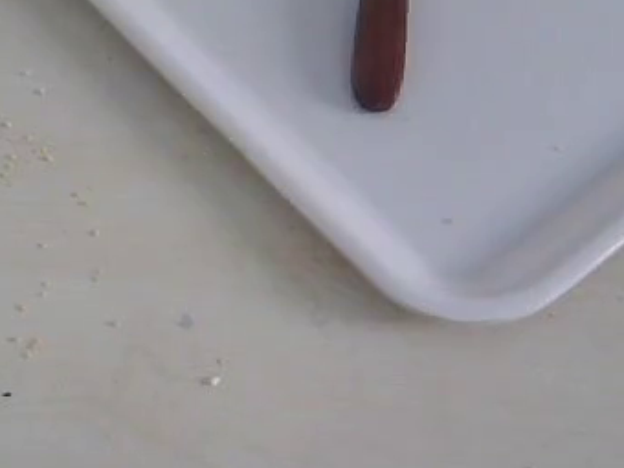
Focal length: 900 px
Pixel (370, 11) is 18 mm above the table.
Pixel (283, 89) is 0 mm above the table.
